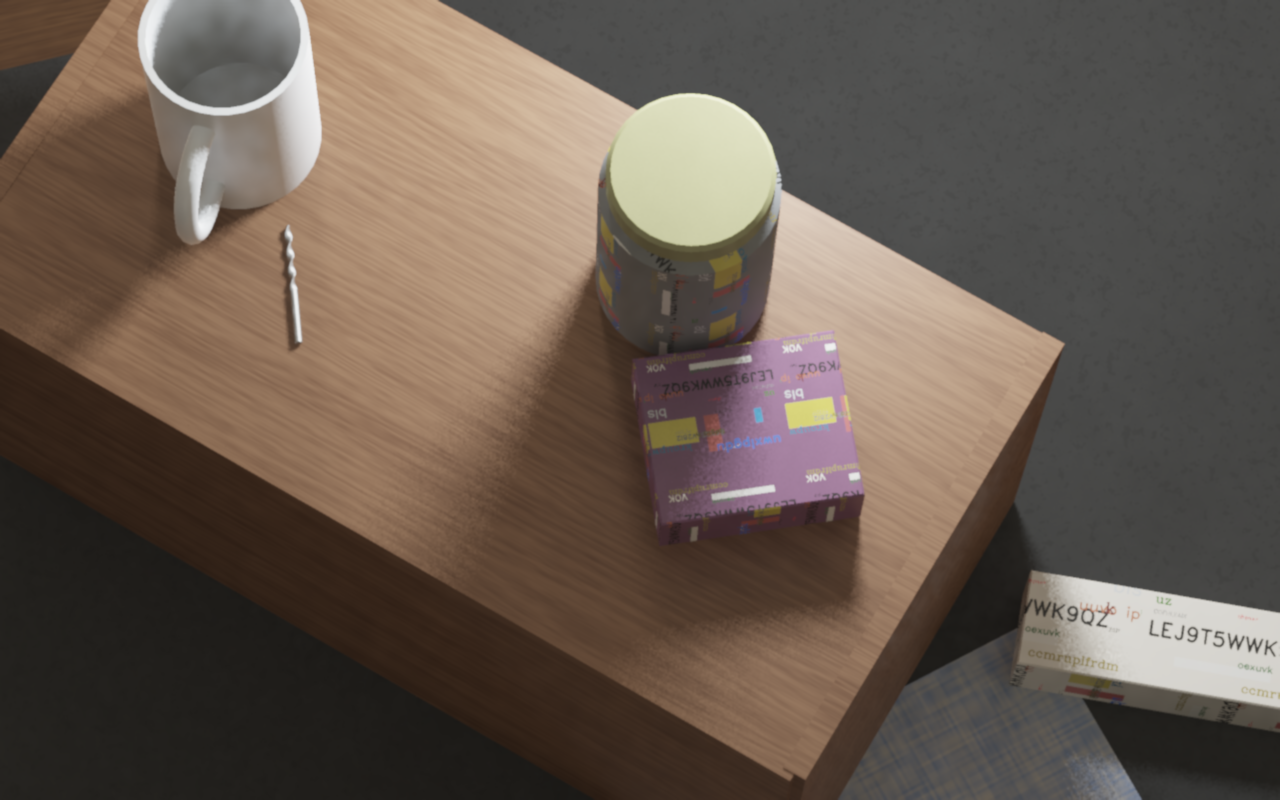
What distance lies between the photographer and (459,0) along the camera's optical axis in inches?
84.31

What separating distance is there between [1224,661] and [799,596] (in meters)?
0.271

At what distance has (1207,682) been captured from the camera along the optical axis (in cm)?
199.2

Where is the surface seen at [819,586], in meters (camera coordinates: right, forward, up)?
(0.075, 1.819, -0.078)

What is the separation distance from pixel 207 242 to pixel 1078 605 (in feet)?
1.450

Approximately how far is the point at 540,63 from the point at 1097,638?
37.5 centimetres

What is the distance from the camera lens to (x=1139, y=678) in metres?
1.992

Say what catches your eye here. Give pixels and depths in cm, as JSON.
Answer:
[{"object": "box", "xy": [747, 438], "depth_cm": 180.9}, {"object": "jar", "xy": [686, 225], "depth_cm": 173.9}]

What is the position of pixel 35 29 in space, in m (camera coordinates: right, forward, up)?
(-0.433, 3.114, 0.265)

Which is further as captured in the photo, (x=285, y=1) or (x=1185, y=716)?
(x=1185, y=716)

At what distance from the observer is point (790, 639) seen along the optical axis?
1811 mm

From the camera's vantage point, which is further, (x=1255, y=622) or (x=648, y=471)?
(x=1255, y=622)

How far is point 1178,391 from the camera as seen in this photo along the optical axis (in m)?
2.080

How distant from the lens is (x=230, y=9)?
72.33 inches

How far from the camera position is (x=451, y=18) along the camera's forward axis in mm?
1903

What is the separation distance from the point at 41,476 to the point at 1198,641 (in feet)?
1.793

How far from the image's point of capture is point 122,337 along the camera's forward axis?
185.0cm
